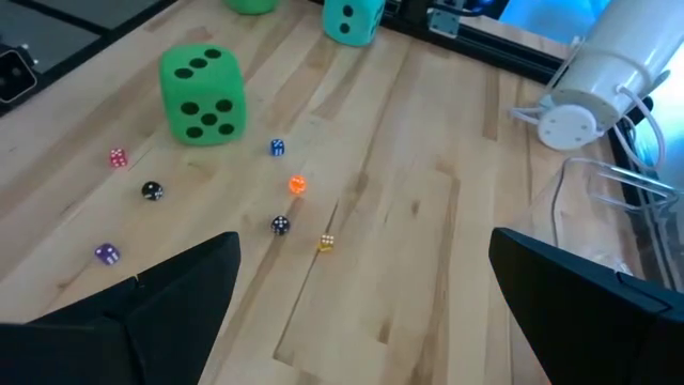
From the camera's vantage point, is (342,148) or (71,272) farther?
(342,148)

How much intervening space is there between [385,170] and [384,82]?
0.174 meters

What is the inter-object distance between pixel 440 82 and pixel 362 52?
5.27 inches

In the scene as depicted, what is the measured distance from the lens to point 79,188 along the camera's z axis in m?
0.331

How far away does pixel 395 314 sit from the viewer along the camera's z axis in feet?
1.038

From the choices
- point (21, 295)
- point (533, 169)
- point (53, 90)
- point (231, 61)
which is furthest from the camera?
point (533, 169)

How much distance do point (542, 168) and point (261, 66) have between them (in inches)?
16.35

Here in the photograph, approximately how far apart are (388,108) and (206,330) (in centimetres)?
44.2

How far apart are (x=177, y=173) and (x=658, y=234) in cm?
55.9

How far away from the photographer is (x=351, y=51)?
557 mm

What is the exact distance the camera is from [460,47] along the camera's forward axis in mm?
610

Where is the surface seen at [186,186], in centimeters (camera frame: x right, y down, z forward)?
(-15.7, -0.3, 35.4)

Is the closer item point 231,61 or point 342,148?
point 231,61

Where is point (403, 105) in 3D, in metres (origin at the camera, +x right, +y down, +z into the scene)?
(0.091, -0.121, 0.501)

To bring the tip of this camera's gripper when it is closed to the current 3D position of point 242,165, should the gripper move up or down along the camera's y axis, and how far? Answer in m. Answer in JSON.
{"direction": "up", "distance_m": 0.046}

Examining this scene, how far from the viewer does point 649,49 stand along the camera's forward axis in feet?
1.419

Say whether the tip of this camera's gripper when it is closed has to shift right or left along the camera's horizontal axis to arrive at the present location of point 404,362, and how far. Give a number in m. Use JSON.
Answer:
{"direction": "right", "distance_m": 0.044}

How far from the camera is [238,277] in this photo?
310 millimetres

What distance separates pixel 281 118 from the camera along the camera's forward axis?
438 mm

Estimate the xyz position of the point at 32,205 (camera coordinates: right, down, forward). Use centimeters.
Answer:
(-27.9, 1.5, 31.3)

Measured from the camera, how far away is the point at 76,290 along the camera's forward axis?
0.279 m

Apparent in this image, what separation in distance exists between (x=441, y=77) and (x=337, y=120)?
8.61 inches

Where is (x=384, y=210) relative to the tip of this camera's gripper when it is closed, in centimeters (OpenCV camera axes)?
(3.8, 0.4, 27.4)

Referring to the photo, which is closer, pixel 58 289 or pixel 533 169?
pixel 58 289

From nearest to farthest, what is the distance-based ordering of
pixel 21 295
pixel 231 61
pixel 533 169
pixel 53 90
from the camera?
pixel 21 295
pixel 231 61
pixel 53 90
pixel 533 169

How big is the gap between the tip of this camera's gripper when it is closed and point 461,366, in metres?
0.252

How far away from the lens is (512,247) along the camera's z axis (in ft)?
0.333
